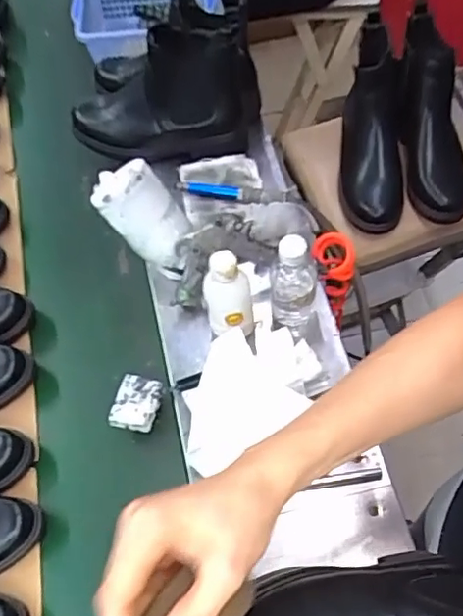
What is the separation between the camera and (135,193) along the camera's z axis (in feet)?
2.407

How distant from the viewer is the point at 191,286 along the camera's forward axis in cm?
76.9

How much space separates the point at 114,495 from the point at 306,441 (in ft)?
1.508

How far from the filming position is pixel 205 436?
0.629m

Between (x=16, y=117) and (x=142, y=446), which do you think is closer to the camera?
(x=142, y=446)

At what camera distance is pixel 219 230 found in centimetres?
74.9

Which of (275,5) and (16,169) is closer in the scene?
(16,169)

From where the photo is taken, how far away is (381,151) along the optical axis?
2.831 ft

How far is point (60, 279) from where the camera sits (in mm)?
923

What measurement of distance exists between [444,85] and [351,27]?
2.539 ft

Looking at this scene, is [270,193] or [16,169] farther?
[16,169]

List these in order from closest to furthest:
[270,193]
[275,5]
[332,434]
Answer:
[332,434]
[270,193]
[275,5]

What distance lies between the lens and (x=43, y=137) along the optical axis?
116.5 cm

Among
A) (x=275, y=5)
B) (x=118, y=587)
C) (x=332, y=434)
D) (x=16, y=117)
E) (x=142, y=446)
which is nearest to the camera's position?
(x=118, y=587)

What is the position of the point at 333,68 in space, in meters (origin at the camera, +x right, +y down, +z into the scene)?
(0.275, -0.614, 1.614)

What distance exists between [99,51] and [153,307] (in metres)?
0.468

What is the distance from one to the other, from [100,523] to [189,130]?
59.0cm

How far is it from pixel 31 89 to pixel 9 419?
29.03 inches

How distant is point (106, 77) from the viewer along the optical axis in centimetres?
103.2

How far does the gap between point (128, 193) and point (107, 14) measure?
1.954ft

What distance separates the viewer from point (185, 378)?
2.394 feet

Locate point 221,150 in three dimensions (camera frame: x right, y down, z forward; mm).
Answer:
(-12, -240, 961)

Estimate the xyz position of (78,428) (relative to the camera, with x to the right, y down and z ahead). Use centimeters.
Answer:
(-20.8, 16.8, 77.8)
